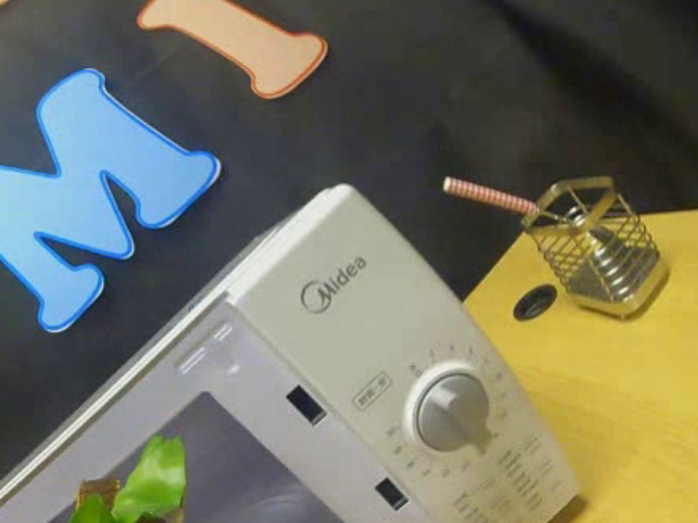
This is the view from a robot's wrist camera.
- Please identify which of the open microwave at (349, 417) and the spot at pixel (438, 77) is nearest the camera.
- the open microwave at (349, 417)
- From where this photo was taken, how far away is the spot at pixel (204, 285)?
- 644 millimeters
- Can you tell me whether the spot at pixel (38, 120) or the spot at pixel (391, 237) is closer to the camera?
- the spot at pixel (391, 237)
- From the camera, how far is the spot at pixel (422, 293)?
- 236 millimeters
- Work out how far the spot at pixel (178, 259) is from the camera's viewpoint.
- 641 millimeters
- If I drew a straight line from the spot at pixel (422, 293) to the spot at pixel (438, 77), how long would it be?
- 599 millimeters
- Quick check: how far is the open microwave at (349, 417) from the spot at pixel (38, 120)?
- 654 millimeters
